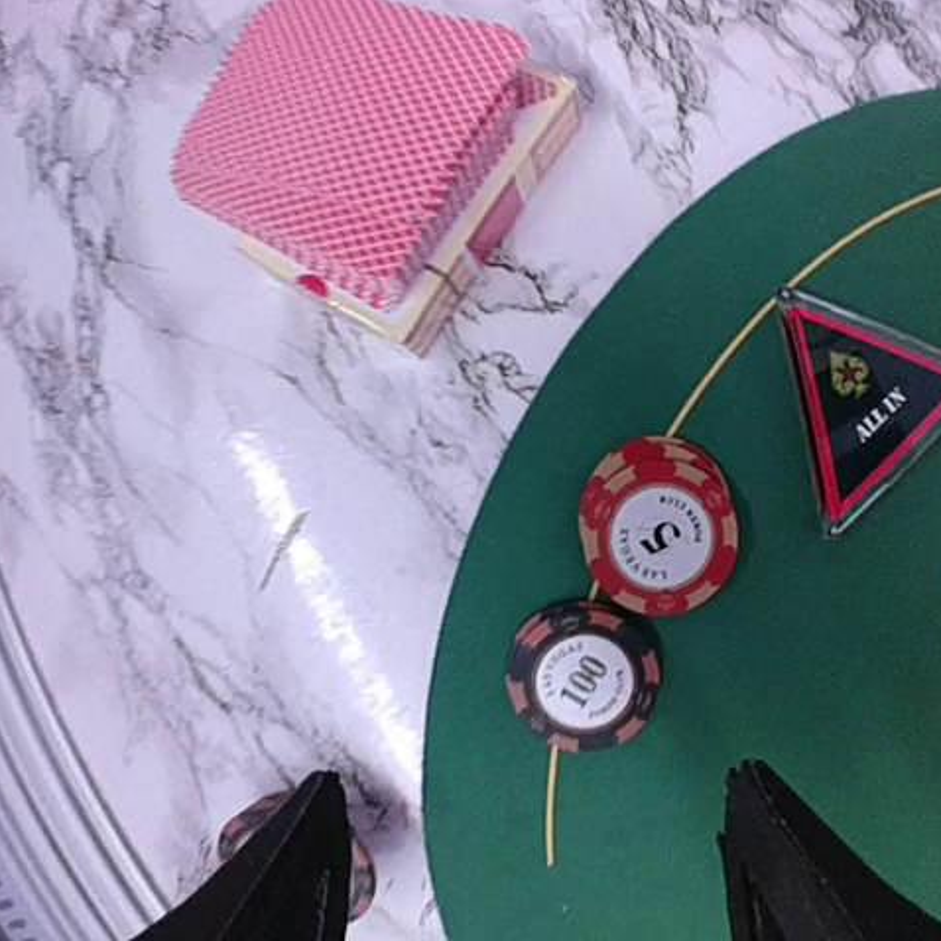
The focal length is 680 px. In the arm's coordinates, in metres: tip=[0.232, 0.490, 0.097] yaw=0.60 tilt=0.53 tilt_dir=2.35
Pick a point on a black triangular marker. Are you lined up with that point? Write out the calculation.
Black triangular marker: at (877, 390)
Spot straight below the gripper: (567, 680)
Offset right in the picture ≈ 0.087 m
Offset up in the picture ≈ 0.076 m
Picture right, in the arm's axes = (cos(yaw), sin(yaw)) = (cos(0.60), sin(0.60)) = (0.825, 0.565)
Picture up, in the arm's axes = (-sin(yaw), cos(yaw)) = (-0.565, 0.825)
Move = offset right × picture right + offset up × picture up = 0.087 × (0.825, 0.565) + 0.076 × (-0.565, 0.825) = (0.029, 0.112) m
Goal = tip + move = (0.232, 0.490) + (0.029, 0.112) = (0.261, 0.602) m
Distance to move = √(0.029² + 0.112²) = 0.116 m
Lined up (within 0.02 m)? 0.116 ≥ 0.02, so no
